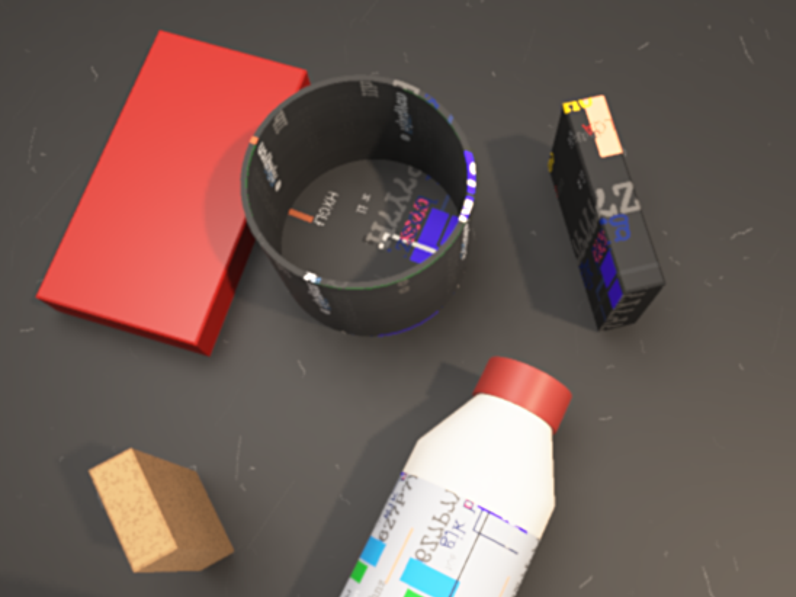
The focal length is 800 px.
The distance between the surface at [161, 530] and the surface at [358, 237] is 0.13 metres.
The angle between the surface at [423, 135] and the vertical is 1°.
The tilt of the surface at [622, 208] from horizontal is 0°.
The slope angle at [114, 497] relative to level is 0°.
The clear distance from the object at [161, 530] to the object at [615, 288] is 0.15 metres.
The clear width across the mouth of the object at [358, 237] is 0.07 metres.
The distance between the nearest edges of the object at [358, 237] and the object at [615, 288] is 0.04 metres.
